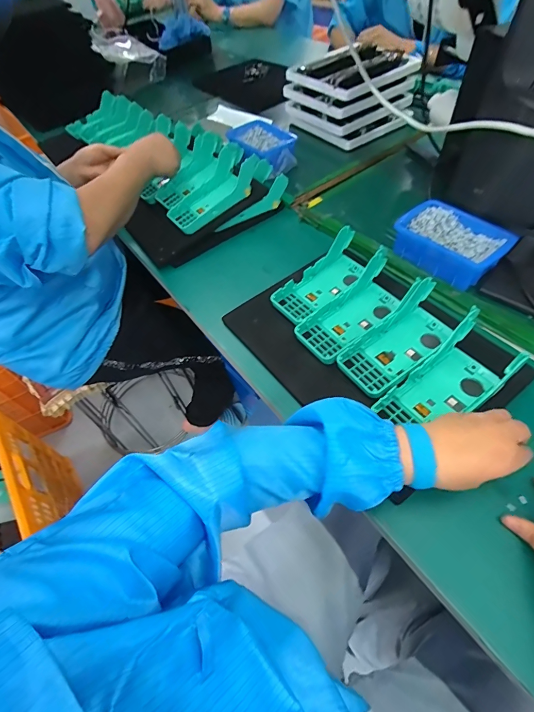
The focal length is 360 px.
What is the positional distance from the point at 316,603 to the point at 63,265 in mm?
595

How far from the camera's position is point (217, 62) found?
133.4 cm

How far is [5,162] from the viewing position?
21.05 inches

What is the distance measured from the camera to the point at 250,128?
0.801 metres

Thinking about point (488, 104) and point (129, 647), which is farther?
point (488, 104)

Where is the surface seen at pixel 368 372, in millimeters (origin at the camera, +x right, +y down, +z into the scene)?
(132, 21, 460)

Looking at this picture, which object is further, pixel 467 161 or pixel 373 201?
pixel 373 201

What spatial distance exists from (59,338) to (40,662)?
60.8 cm

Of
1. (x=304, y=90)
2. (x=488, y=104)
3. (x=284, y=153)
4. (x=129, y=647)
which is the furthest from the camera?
(x=304, y=90)

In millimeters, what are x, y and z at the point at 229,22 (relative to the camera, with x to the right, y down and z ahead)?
(-161, -1442, 1536)

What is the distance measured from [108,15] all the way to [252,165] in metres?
1.416

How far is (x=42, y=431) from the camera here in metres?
1.273

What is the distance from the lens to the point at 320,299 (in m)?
0.541

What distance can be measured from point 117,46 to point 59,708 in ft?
5.196

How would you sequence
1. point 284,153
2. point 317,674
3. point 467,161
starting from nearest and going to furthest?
point 317,674 → point 467,161 → point 284,153

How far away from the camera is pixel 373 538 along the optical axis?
0.617 m

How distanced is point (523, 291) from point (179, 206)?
58.8cm

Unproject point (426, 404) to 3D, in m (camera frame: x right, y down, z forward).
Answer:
(0.190, 0.057, 0.423)

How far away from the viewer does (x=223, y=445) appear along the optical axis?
0.349m

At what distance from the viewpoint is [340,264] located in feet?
1.898

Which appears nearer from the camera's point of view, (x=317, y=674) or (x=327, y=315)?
(x=317, y=674)

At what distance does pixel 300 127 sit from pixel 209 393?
70.2 cm

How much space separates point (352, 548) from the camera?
22.31 inches
